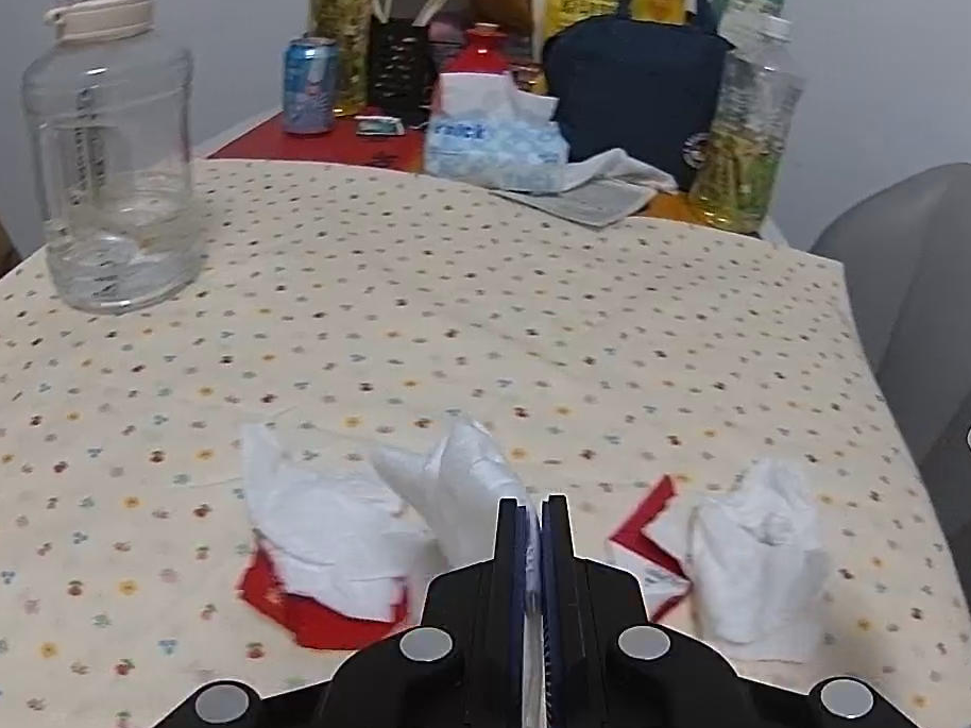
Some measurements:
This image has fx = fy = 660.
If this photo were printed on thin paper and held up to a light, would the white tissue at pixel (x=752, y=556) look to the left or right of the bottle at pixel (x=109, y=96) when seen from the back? Left
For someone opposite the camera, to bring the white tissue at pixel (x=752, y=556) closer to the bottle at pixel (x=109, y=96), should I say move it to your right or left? Right
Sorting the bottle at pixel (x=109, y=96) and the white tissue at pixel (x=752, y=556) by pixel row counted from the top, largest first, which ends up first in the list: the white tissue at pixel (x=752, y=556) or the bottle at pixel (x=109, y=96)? The white tissue
